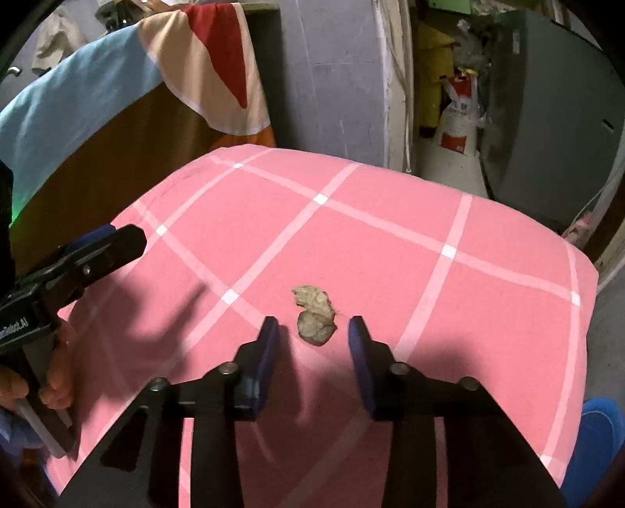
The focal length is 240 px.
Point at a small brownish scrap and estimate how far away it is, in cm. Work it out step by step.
Position in the image: (315, 321)
Endpoints: (298, 317), (335, 312)
Apparent size = √((335 − 298)² + (317 − 312)²) = 37 px
Actual size ≈ 2.0 cm
Depth = focal length × actual size / apparent size = 240 × 2.0 / 37 = 13.0 cm
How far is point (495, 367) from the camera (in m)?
0.09
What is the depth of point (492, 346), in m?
0.10
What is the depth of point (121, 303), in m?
0.15
